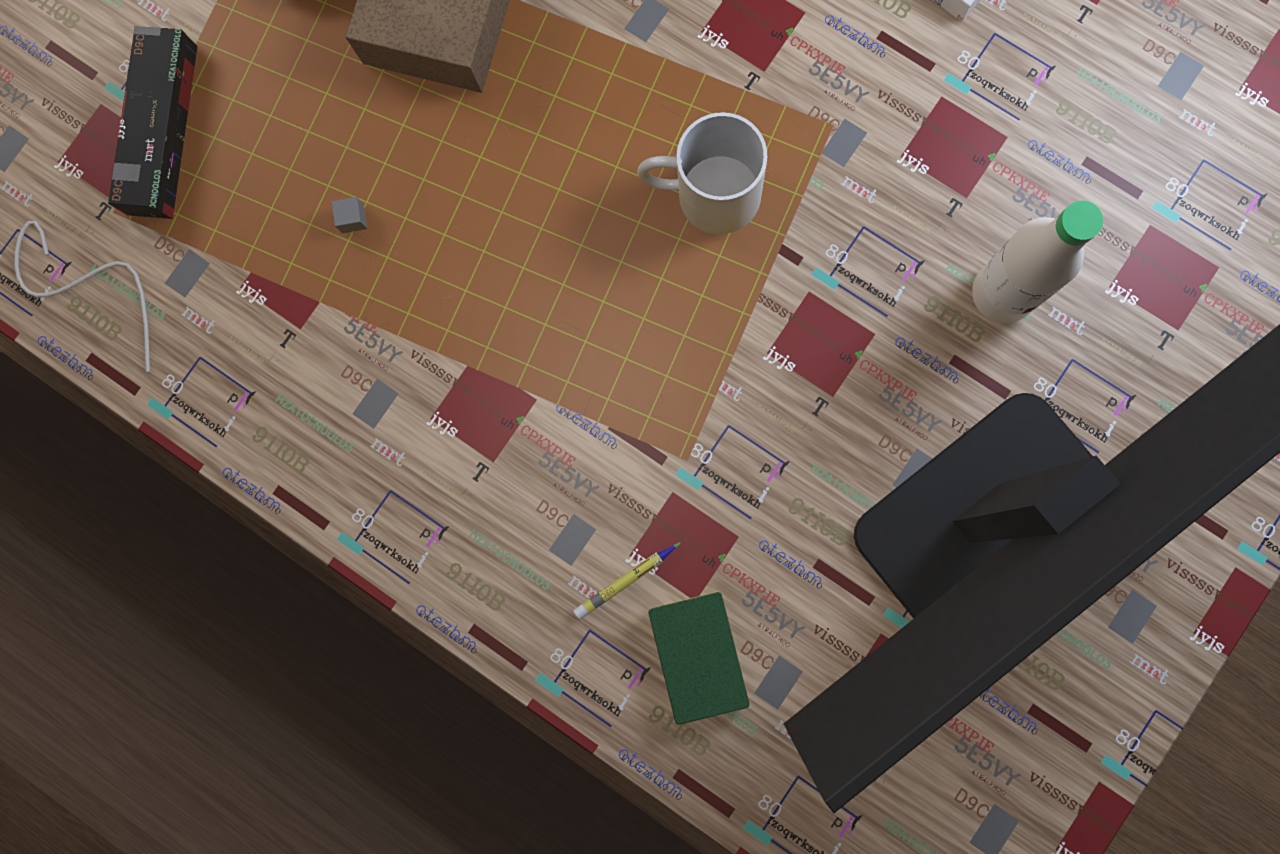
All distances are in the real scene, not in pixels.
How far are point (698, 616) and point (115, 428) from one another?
1.359 m

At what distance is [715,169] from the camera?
1.140 metres

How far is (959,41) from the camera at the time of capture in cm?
114.7

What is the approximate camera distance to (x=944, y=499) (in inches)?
42.75

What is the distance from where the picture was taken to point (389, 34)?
111.3 cm

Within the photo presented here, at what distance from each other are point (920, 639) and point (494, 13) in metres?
0.703

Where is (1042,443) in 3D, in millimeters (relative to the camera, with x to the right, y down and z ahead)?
(366, 15, 1087)

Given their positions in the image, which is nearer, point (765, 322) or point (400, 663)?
point (765, 322)

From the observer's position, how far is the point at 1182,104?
1128 millimetres

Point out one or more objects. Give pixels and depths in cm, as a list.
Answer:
- mug (715, 170): 113.9 cm
- cube (349, 215): 113.1 cm

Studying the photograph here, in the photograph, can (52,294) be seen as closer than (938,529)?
No

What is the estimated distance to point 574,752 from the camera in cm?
192.6

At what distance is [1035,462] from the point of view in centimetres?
108.5

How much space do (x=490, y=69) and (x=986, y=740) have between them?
0.784 metres

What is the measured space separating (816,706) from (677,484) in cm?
28.3

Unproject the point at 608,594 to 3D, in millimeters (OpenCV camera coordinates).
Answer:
(-29, 153, 1091)

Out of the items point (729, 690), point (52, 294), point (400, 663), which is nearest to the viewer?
point (729, 690)

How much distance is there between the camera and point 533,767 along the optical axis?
171.8cm
